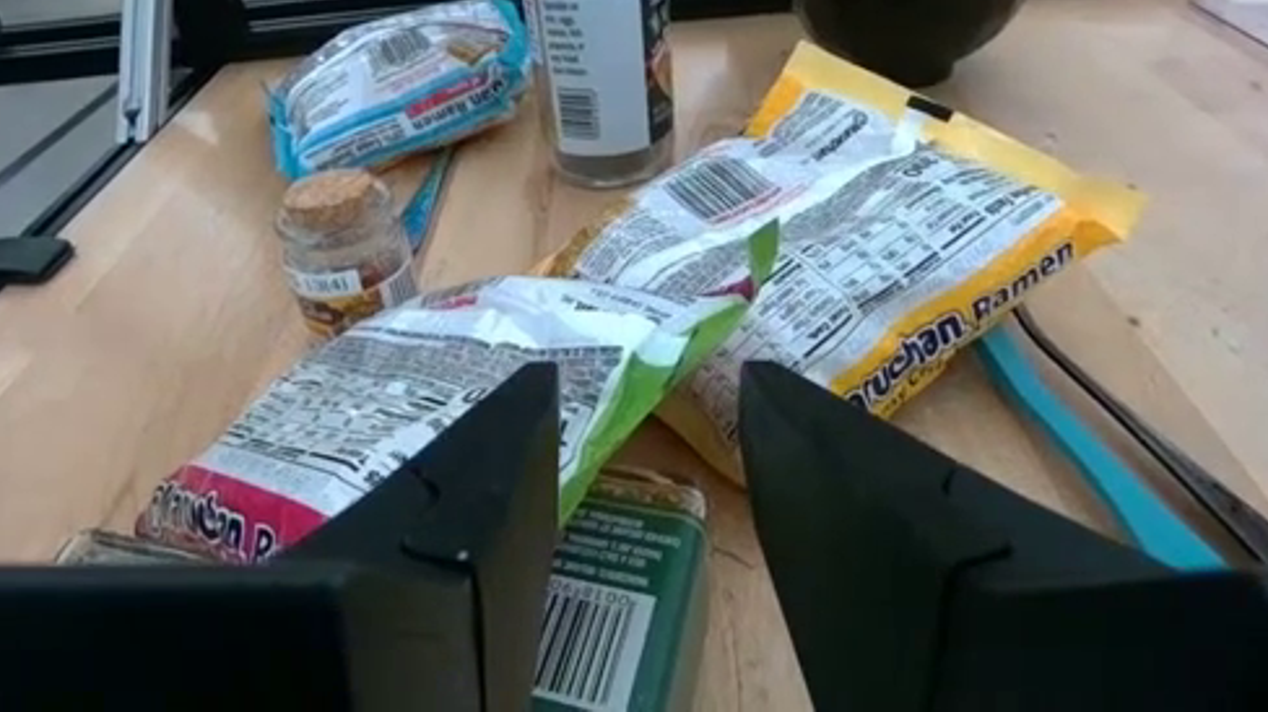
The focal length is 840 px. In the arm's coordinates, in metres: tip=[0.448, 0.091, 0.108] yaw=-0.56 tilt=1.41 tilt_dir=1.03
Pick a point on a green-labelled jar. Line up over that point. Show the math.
Green-labelled jar: at (614, 596)
Spot straight below the gripper: (681, 687)
Error right in the image ~ -0.011 m
Error up in the image ~ 0.017 m
Image right, in the arm's axes = (cos(yaw), sin(yaw)) = (cos(-0.56), sin(-0.56)) = (0.847, -0.531)
Image up, in the arm's axes = (-sin(yaw), cos(yaw)) = (0.531, 0.847)
Move = error right * image right + error up * image up = -0.011 * (0.847, -0.531) + 0.017 * (0.531, 0.847) = (0.000, 0.020) m
Goal = tip + move = (0.448, 0.091) + (0.000, 0.020) = (0.448, 0.111) m
Length of the move = sqrt(0.000**2 + 0.020**2) = 0.02000 m
Lined up to begin with (within 0.02 m)? 0.02000 >= 0.02, so no
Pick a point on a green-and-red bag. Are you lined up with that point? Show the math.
Green-and-red bag: at (435, 401)
Spot straight below the gripper: (681, 687)
Error right in the image ~ -0.042 m
Error up in the image ~ 0.047 m
Image right, in the arm's axes = (cos(yaw), sin(yaw)) = (cos(-0.56), sin(-0.56)) = (0.847, -0.531)
Image up, in the arm's axes = (-sin(yaw), cos(yaw)) = (0.531, 0.847)
Move = error right * image right + error up * image up = -0.042 * (0.847, -0.531) + 0.047 * (0.531, 0.847) = (-0.011, 0.062) m
Goal = tip + move = (0.448, 0.091) + (-0.011, 0.062) = (0.437, 0.153) m
Length of the move = sqrt((-0.011)**2 + 0.062**2) = 0.063 m
Lined up (within 0.02 m)? 0.063 >= 0.02, so no
